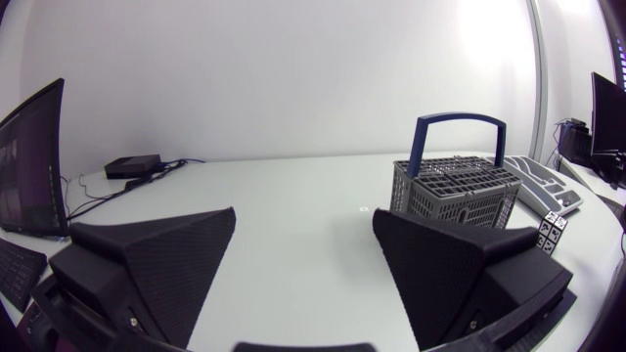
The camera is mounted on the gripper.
* **pixel (x=220, y=221) camera depth:** 3.4 inches.
* **closer one (pixel (x=342, y=299), pixel (x=272, y=50)):** Pixel (x=342, y=299).
* **camera range gap pixel (x=267, y=59) over pixel (x=137, y=204):** 8.9 inches.
* **pixel (x=229, y=124) z distance from camera:** 29.8 inches.
* **depth reading for pixel (x=399, y=116):** 30.5 inches.
* **Distance (pixel (x=220, y=221), pixel (x=267, y=59)):** 27.9 inches.
